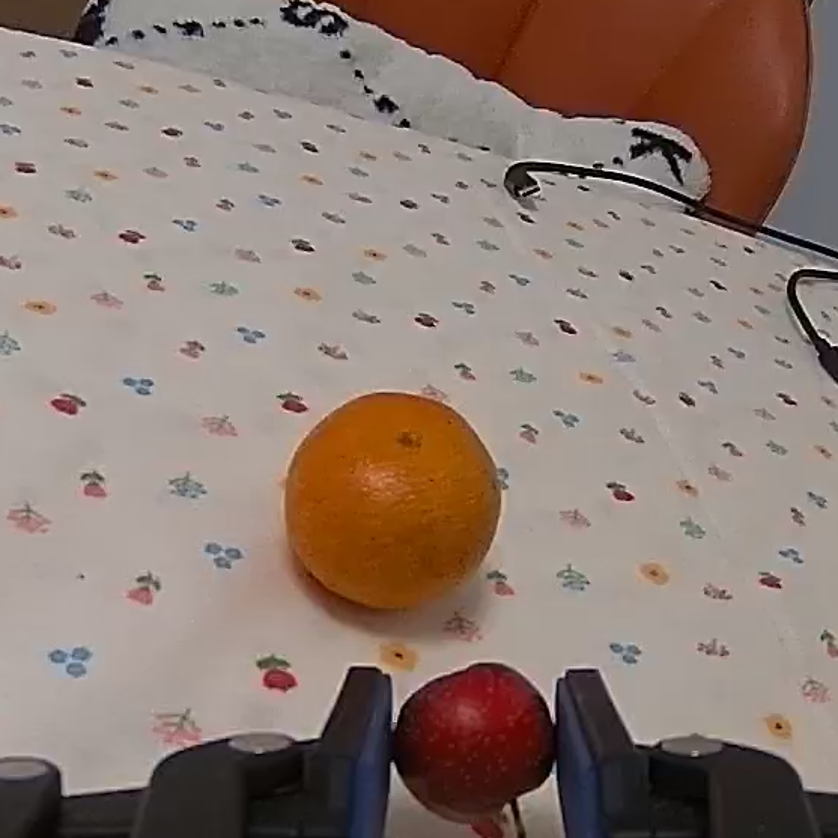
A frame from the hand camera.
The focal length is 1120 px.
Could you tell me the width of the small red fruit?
0.8 inches
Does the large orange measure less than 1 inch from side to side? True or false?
false
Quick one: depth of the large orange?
8.0 inches
